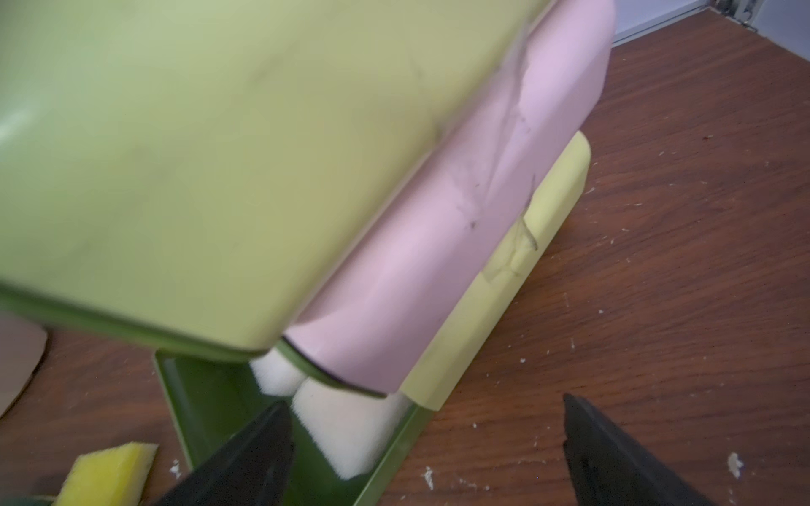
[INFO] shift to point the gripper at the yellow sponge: Left by 25.8 centimetres, then down by 17.5 centimetres.
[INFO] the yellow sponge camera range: 23.5 centimetres.
